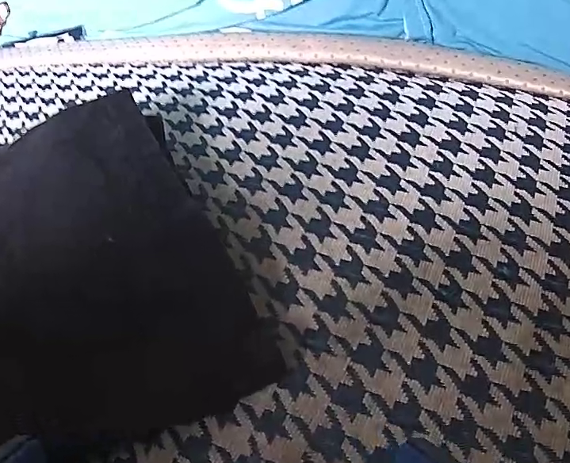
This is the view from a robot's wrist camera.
Please tell me the depth of the spot at (296,94) as seen from the camera. Somewhere near 41.2 cm.
Does the spot at (261,365) fall at a range of less than 20 cm from the camera? Answer yes or no. no
Determine the distance from the spot at (303,196) to the spot at (261,365). Straight line: 11.7 cm.
Need the camera-distance difference: the spot at (380,74) minus the spot at (303,196). Estimated 9.4 cm.
